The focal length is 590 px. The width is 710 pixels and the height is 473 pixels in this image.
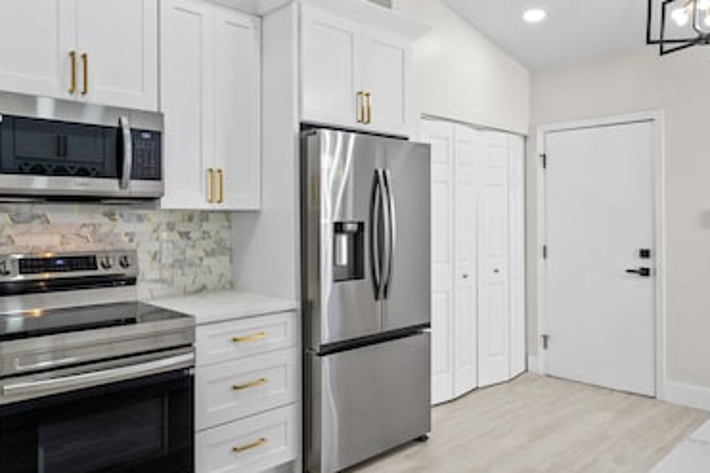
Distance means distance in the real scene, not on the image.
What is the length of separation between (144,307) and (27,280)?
0.50 meters

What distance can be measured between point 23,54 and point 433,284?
2809mm

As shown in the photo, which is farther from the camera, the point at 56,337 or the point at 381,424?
the point at 381,424

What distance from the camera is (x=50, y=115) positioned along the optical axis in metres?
2.28

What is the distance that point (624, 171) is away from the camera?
455 cm

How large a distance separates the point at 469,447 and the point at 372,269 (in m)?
1.23

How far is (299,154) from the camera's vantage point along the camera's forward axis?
9.71ft

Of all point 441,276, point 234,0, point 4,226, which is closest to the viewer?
point 4,226

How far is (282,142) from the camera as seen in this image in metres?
2.99

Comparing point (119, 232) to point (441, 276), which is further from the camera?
point (441, 276)

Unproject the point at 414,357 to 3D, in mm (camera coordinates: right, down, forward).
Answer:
(327, 684, 3417)

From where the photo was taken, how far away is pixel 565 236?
192 inches

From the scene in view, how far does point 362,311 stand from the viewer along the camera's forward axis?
3.10 meters

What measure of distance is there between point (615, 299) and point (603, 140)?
3.95 feet

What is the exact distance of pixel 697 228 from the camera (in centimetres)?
427

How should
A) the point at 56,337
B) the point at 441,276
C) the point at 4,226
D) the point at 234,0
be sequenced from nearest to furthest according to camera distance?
the point at 56,337 < the point at 4,226 < the point at 234,0 < the point at 441,276

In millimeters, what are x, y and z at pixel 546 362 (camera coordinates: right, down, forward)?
(1551, 1031, 5005)

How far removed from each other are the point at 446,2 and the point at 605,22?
109 centimetres

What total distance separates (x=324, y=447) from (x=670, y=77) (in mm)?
3490

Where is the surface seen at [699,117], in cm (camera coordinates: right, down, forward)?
(234, -82, 422)

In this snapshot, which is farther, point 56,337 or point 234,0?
point 234,0

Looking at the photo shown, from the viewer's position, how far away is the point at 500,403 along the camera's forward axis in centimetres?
429

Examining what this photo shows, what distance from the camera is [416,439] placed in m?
3.53
